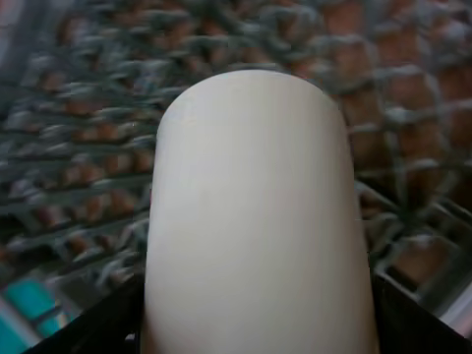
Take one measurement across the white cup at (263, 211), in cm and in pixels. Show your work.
Real size ~ 6.0 cm
Edges: (150, 211), (359, 211)
Size in pixels = 359 - 150 = 209 px
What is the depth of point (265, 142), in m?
0.083
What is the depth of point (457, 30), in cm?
24.5
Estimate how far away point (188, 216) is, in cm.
7.9
